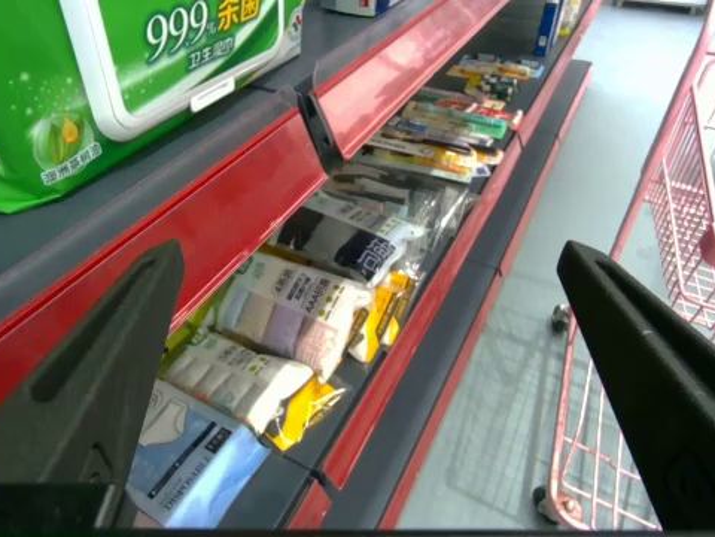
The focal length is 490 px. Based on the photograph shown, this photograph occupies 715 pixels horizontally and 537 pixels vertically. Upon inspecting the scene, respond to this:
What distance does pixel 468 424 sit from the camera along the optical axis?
1.091 meters

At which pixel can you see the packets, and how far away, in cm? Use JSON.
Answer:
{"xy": [294, 313], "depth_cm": 60.2}

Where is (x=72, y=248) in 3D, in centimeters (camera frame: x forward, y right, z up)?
(15.5, -9.2, 0.6)

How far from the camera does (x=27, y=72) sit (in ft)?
0.475

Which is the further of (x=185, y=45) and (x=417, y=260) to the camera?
(x=417, y=260)

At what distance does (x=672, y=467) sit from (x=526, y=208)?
4.696 ft

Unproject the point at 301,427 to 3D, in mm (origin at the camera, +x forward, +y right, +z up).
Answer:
(557, -65, -182)

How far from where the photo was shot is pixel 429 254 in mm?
771

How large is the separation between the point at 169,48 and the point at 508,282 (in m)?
1.337

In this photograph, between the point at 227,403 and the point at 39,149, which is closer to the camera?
the point at 39,149

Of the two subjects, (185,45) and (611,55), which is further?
(611,55)

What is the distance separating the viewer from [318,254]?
64.7 cm

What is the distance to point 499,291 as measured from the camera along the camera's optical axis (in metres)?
1.291

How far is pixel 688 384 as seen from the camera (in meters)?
0.084

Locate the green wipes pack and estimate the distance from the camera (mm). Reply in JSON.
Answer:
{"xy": [85, 75], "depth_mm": 159}

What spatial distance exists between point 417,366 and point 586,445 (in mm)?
392

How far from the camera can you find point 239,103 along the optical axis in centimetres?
23.4

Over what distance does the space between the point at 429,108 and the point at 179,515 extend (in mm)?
944

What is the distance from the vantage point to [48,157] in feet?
0.532
